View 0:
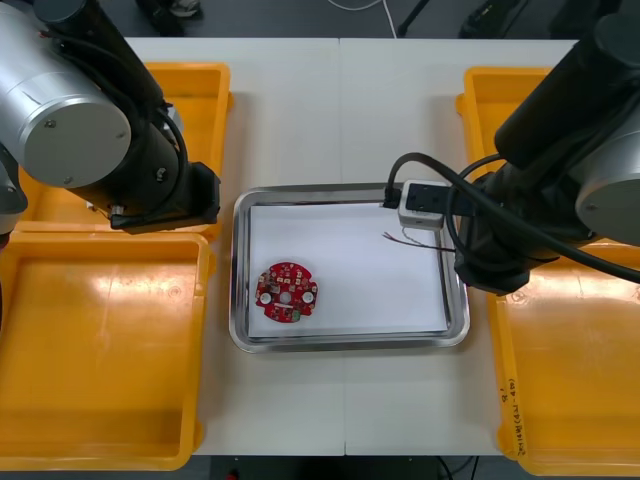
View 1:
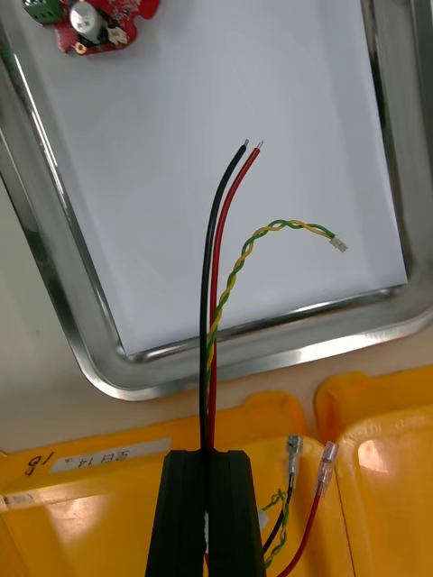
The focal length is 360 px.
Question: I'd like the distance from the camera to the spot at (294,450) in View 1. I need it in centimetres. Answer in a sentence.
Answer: From where the picture was taken, the spot at (294,450) in View 1 is about 21.6 centimetres away.

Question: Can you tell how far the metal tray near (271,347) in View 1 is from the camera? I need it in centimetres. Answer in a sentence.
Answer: The camera sees the metal tray near (271,347) in View 1 at a depth of 24.8 centimetres.

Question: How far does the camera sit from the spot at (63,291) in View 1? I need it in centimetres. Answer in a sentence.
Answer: The distance from the camera to the spot at (63,291) in View 1 comes out to 23.0 centimetres.

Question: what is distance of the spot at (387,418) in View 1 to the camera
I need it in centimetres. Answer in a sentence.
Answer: The camera is separated from the spot at (387,418) in View 1 by 21.1 centimetres.

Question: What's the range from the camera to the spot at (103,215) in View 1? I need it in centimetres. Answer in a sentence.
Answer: The camera is separated from the spot at (103,215) in View 1 by 24.7 centimetres.

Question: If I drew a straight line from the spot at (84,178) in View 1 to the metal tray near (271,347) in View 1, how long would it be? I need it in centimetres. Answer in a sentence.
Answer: The distance separating the spot at (84,178) in View 1 and the metal tray near (271,347) in View 1 is roughly 17.2 centimetres.

